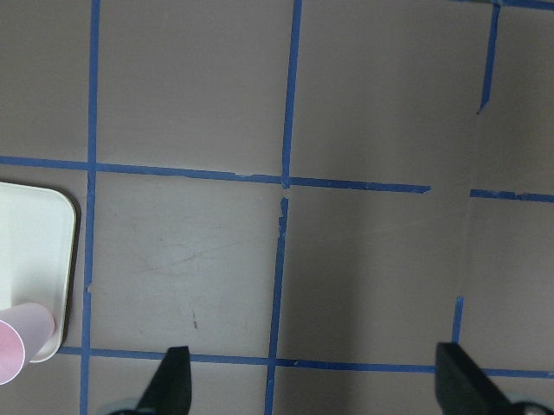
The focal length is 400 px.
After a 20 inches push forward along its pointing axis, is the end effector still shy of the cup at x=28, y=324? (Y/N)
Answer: N
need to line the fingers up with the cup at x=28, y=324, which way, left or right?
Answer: left
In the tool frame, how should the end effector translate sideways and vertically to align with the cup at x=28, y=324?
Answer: left: 11.8 inches, down: 4.2 inches
